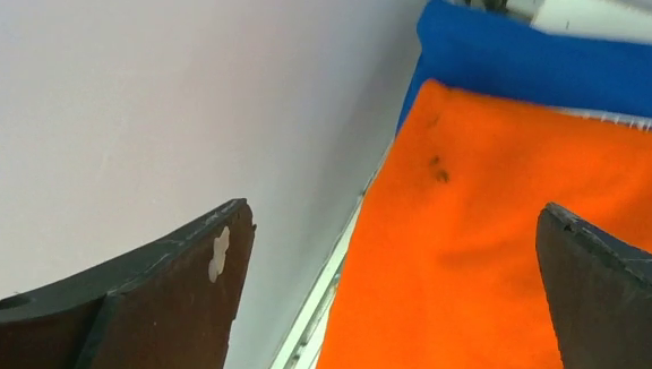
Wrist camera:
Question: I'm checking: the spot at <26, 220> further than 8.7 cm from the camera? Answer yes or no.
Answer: Yes.

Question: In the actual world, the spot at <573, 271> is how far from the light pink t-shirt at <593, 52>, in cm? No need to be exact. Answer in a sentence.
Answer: This image doesn't seem to have a light pink t-shirt in it.

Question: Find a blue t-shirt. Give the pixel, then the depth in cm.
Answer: <638, 84>, 21 cm

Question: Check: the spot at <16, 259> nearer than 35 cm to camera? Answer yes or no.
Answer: Yes.

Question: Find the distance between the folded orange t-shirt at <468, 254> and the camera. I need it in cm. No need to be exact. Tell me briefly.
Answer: Roughly 23 cm.

